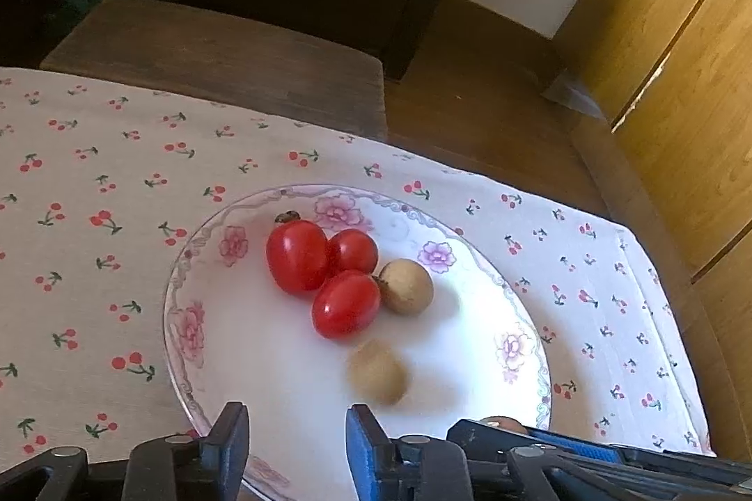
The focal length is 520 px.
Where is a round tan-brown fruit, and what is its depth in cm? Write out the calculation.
Location: (404, 282)
Edges: (399, 259), (412, 314)
Size in pixels = √((412 − 399)² + (314 − 259)²) = 57 px
Physical size ≈ 2.8 cm
Depth = focal length × physical size ÷ size in pixels = 520 × 2.8 ÷ 57 = 25.5 cm
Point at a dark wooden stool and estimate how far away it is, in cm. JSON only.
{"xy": [153, 44], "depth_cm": 37.4}
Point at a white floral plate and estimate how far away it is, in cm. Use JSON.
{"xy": [241, 339], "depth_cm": 22.9}
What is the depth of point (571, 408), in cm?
26.8
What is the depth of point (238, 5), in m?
0.826
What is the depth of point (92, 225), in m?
0.253
